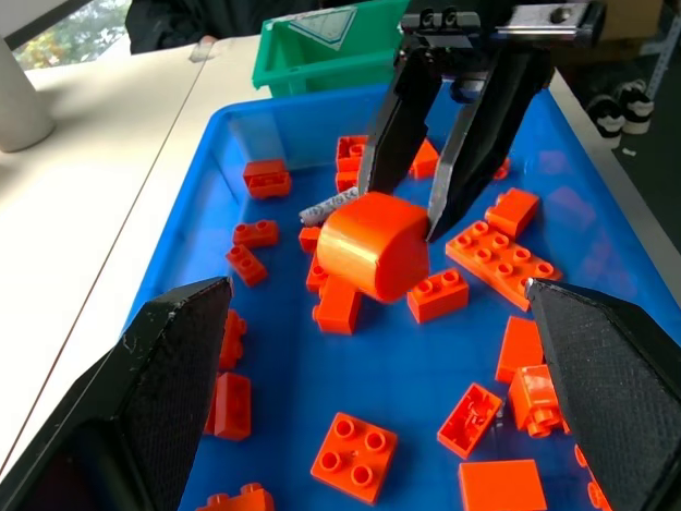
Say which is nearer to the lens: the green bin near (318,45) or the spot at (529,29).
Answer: The spot at (529,29)
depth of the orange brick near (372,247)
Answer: 14.7 cm
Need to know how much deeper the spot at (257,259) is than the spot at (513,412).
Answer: 9.3 cm
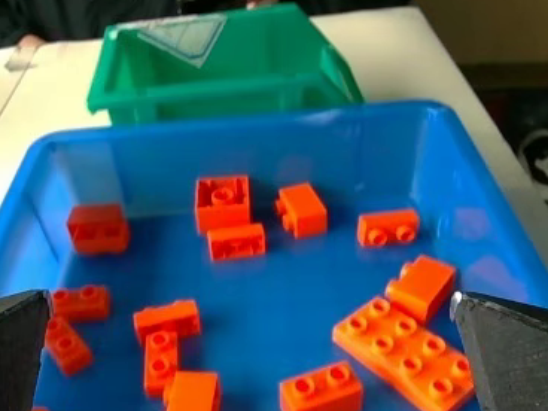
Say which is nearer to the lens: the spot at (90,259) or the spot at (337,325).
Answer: The spot at (337,325)
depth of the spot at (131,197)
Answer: 35.0 cm
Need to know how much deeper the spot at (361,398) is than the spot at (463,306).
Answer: 13.3 cm
